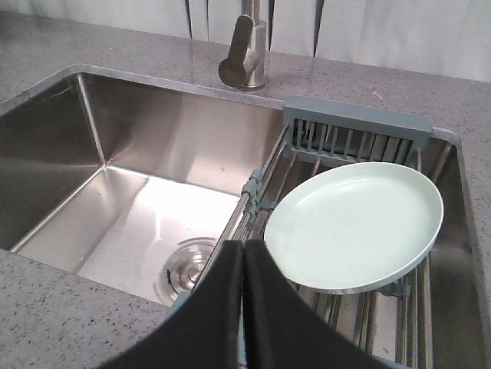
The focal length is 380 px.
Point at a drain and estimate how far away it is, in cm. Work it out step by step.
Location: (182, 268)
Edges: (168, 296), (196, 242)
Apparent span = √((196 - 168)² + (296 - 242)²) = 61 px
Physical span ≈ 9.5 cm
Depth = focal length · physical span / apparent span = 380 · 9.5 / 61 = 59.2 cm
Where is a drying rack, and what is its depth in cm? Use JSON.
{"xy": [324, 134], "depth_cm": 53.5}
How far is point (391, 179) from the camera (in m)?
0.429
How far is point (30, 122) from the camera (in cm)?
57.2
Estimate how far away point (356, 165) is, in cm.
45.6
